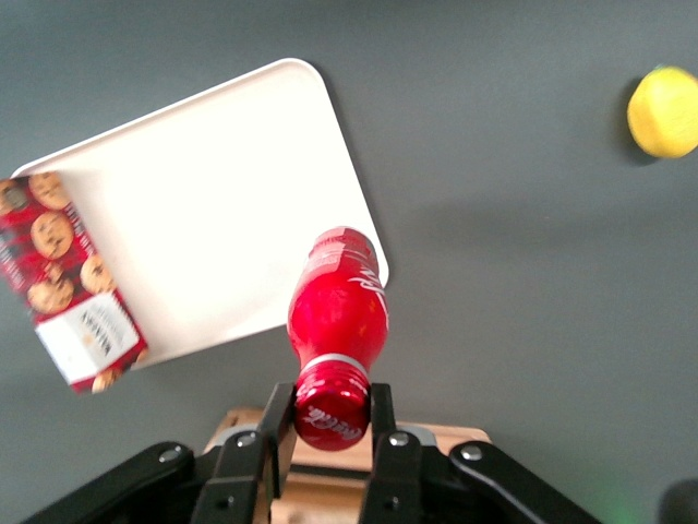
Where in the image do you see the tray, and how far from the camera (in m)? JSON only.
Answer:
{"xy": [206, 207], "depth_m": 0.438}

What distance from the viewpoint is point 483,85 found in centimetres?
39.4

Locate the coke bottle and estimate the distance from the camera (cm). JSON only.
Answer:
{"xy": [338, 310], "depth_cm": 17.3}

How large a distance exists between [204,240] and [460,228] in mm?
271

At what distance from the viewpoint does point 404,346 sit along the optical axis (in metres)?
0.477

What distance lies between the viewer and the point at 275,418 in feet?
0.414

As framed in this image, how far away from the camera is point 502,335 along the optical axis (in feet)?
1.536

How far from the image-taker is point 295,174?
424mm

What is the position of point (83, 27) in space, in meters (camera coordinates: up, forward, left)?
(0.223, 0.395, 0.257)

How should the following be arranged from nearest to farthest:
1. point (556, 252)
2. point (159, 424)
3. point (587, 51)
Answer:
point (587, 51), point (556, 252), point (159, 424)

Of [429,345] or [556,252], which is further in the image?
[429,345]

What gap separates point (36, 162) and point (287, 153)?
266 mm

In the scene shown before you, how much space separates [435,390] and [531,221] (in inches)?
8.66

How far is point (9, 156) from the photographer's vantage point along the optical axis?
436 millimetres

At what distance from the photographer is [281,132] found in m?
0.412

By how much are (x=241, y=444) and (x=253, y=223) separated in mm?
353

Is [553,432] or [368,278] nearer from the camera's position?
[368,278]

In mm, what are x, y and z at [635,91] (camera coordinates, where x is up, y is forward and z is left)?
(160, 387, -262)

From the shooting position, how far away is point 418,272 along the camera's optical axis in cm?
45.1
